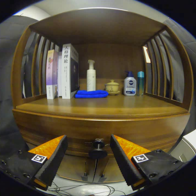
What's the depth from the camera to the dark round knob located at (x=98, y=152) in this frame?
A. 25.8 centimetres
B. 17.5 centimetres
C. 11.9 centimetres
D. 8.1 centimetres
C. 11.9 centimetres
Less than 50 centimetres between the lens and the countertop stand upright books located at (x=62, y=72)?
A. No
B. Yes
B. Yes
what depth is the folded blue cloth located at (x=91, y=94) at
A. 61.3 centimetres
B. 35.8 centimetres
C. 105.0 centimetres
B. 35.8 centimetres
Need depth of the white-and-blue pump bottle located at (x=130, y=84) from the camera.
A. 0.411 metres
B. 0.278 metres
A. 0.411 metres
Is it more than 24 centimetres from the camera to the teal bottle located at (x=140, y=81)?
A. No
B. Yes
B. Yes
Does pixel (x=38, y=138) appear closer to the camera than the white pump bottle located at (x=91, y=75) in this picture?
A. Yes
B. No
A. Yes
